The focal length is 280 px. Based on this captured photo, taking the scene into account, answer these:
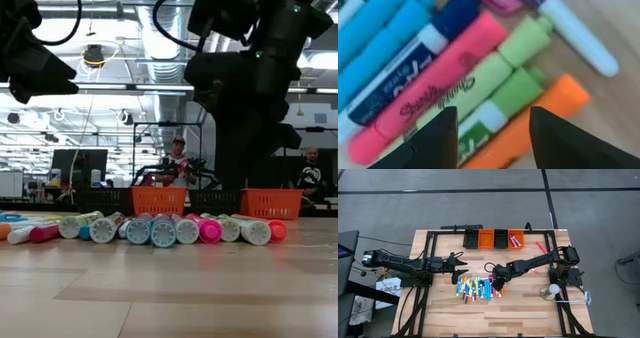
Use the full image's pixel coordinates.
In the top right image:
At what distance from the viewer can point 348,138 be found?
0.17 m

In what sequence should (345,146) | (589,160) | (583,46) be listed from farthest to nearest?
(345,146) > (583,46) > (589,160)

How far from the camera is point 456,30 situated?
15.1cm

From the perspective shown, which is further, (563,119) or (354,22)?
(354,22)

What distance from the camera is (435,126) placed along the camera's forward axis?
8.5 cm

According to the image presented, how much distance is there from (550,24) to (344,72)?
0.12 meters

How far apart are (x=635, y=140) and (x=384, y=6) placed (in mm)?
156

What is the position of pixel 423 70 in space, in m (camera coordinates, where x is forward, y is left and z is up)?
(0.158, 0.037, 0.008)

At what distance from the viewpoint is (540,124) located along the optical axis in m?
0.09

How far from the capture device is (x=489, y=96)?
0.15 meters

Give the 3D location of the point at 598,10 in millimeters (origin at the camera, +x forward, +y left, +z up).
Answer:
(152, -58, 40)

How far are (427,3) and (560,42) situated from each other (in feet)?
0.25

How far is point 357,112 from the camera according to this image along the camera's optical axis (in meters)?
0.17

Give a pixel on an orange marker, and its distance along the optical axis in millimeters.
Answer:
(514,139), 152 millimeters

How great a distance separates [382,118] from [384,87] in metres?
0.02

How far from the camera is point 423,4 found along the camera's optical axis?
15.4cm

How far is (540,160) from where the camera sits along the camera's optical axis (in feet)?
0.32

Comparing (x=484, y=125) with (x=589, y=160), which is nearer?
(x=589, y=160)
